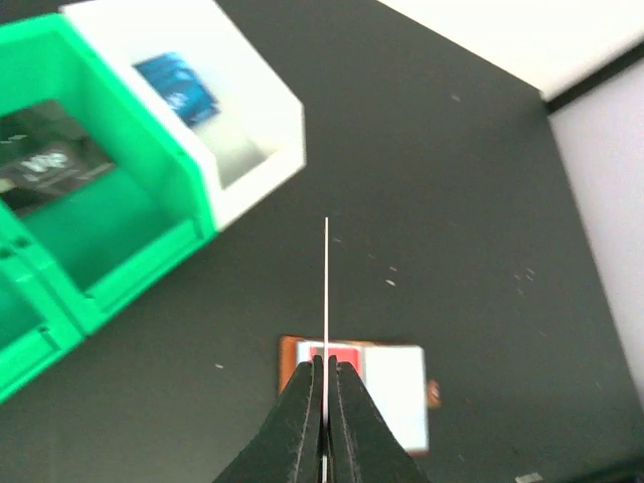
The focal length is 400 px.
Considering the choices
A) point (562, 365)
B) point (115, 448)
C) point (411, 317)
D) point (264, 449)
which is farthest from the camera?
point (562, 365)

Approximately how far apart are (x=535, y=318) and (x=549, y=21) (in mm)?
533

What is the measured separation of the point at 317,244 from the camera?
409 millimetres

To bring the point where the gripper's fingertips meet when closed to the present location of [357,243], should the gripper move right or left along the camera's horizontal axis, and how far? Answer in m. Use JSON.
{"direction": "right", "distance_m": 0.038}

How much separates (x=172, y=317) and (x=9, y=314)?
0.342 feet

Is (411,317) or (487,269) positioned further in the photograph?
(487,269)

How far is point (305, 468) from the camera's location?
0.054 metres

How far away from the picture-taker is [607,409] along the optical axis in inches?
22.57

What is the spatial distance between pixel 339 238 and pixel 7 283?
284mm

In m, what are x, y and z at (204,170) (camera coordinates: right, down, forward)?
(-0.085, -0.054, 0.285)

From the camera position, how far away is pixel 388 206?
480mm

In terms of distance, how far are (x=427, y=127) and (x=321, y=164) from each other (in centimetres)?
21.8

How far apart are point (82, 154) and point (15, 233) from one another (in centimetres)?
12.4

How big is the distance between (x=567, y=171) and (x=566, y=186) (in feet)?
0.141

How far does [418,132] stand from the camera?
562mm

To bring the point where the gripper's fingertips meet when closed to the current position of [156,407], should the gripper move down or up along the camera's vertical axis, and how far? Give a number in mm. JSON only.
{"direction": "down", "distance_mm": 86}

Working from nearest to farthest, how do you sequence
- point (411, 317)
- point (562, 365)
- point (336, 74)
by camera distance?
point (411, 317) → point (336, 74) → point (562, 365)

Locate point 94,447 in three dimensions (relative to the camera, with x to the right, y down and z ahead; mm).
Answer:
(-153, 136, 261)

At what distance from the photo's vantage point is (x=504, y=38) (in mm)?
729

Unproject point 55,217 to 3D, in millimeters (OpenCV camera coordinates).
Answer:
(-198, -20, 290)

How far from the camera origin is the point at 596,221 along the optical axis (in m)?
0.783

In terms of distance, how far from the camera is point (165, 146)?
27.4cm

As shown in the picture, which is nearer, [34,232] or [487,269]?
[34,232]

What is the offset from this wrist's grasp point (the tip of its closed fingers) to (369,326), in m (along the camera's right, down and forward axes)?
(0.048, 0.051, 0.312)

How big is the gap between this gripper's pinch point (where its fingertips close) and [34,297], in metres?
0.198

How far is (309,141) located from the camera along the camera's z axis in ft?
1.477

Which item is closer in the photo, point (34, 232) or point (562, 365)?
point (34, 232)
